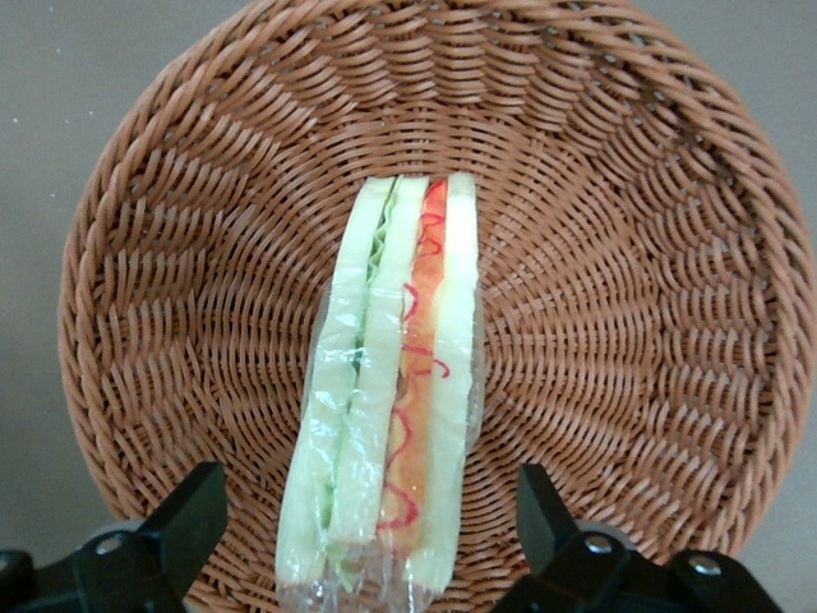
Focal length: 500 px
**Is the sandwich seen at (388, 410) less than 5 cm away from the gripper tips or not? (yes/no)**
yes

